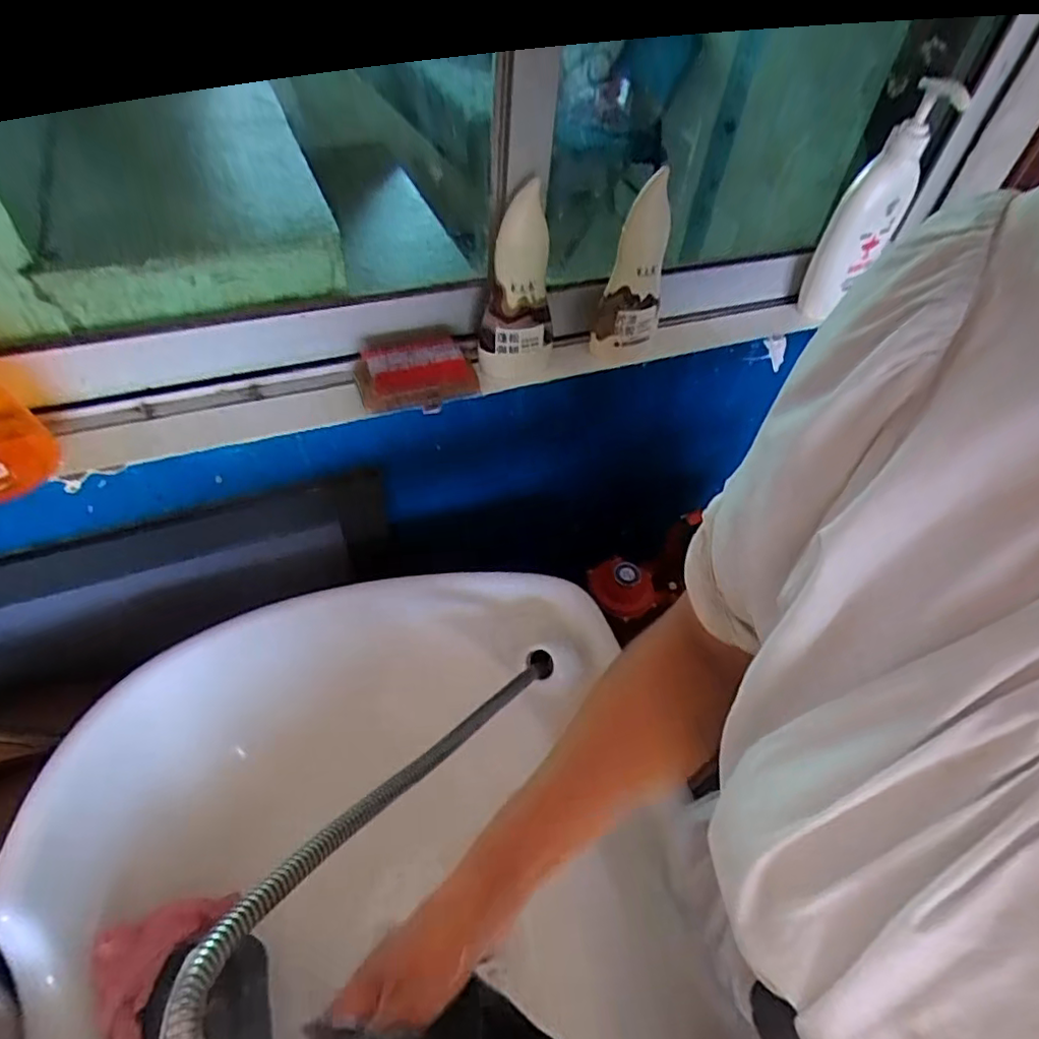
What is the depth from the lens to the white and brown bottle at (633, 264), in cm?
60.9
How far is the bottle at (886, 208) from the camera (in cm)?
65.9
